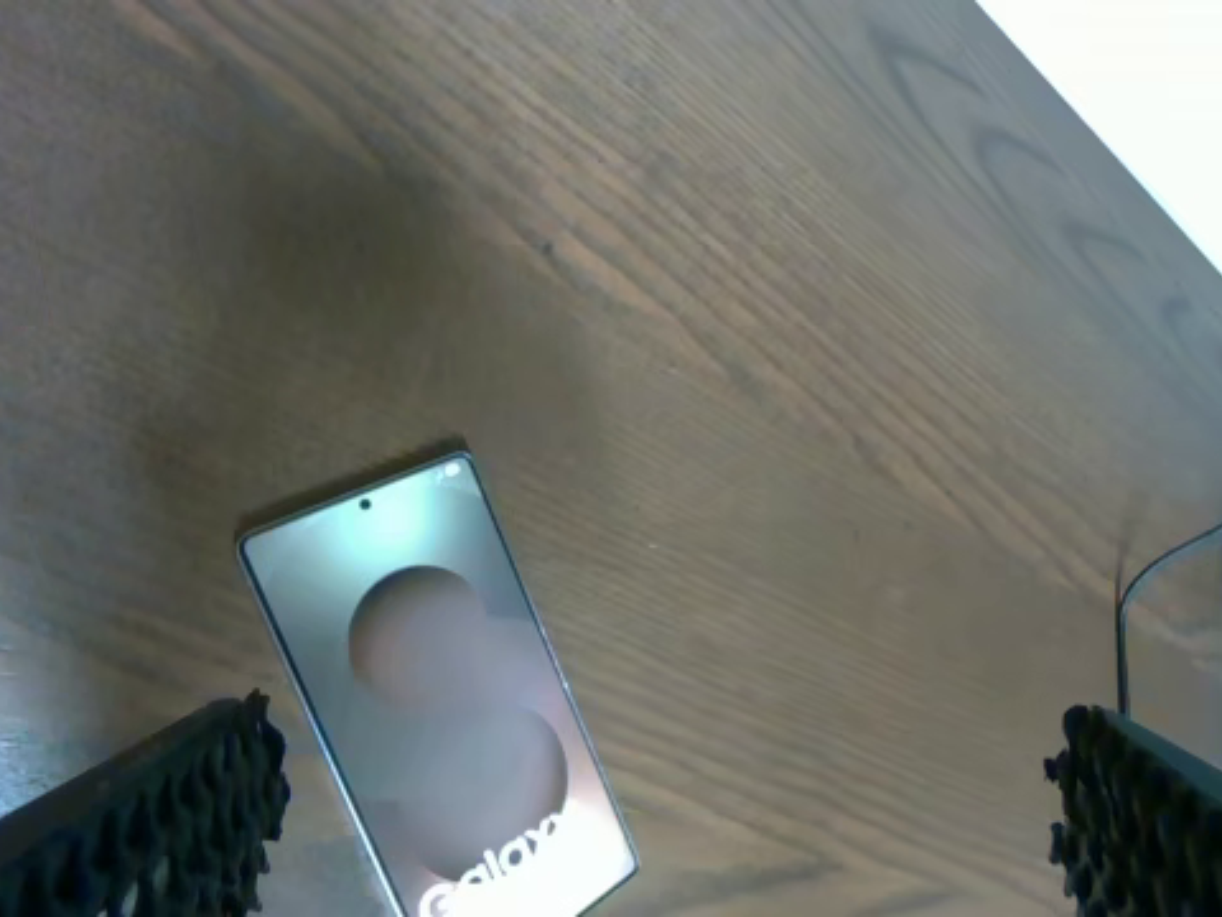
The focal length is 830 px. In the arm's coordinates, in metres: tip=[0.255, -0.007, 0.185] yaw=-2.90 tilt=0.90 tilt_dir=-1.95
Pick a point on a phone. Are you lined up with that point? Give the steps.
Phone: at (383, 574)
Going straight down, the gripper lands at: (303, 688)
Error right in the image ≈ 0.018 m
Error up in the image ≈ 0.035 m
Image right, in the arm's axes = (cos(yaw), sin(yaw)) = (cos(-2.90), sin(-2.90)) = (-0.971, -0.239)
Image up, in the arm's axes = (-sin(yaw), cos(yaw)) = (0.239, -0.971)
Move = error right * image right + error up * image up = 0.018 * (-0.971, -0.239) + 0.035 * (0.239, -0.971) = (-0.009, -0.038) m
Goal = tip + move = (0.255, -0.007) + (-0.009, -0.038) = (0.246, -0.045) m
Distance to move = sqrt((-0.009)^2 + (-0.038)^2) = 0.039 m
Lined up (within 0.02 m)? 0.039 >= 0.02, so no
